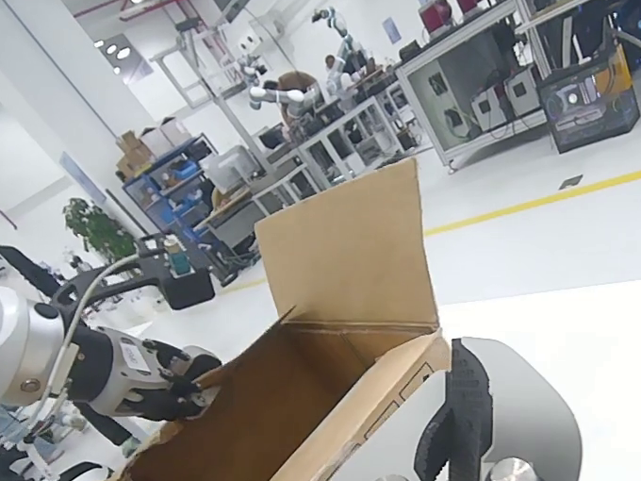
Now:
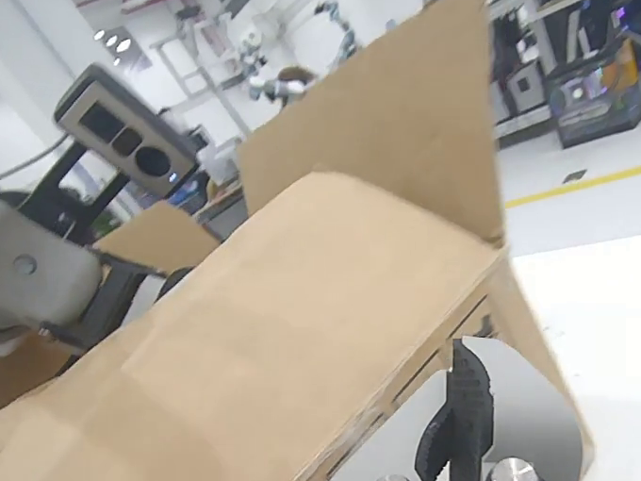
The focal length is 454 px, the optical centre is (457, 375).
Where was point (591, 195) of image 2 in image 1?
[587, 202]
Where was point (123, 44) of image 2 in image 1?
[122, 52]
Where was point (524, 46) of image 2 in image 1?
[521, 49]
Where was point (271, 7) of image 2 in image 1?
[268, 9]
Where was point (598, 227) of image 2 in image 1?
[593, 235]
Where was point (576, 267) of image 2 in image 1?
[556, 316]
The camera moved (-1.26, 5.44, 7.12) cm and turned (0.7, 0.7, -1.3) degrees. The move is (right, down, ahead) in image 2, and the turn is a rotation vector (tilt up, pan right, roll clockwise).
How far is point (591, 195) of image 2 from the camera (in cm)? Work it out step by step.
Same point in image 1: (587, 202)
Lens distortion: small
Corrected for the turn = (587, 202) rotated by (-0.7, -0.7, 1.3) degrees = (584, 212)
Shift in y = 212 - 195 = 17 px
Pixels from centre = 212 - 375 = -163 px
Depth = (focal length × move down - pixels from centre × move ahead) / shift = (454 × 5.44 - (-163) × 7.12) / 17 = (2469.76 - (-1160.56)) / 17 = 3630.32 / 17 = 213.5 cm
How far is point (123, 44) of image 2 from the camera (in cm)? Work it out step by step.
Same point in image 1: (122, 52)
Lens distortion: too large to triangulate
Depth ≈ 507.6 cm
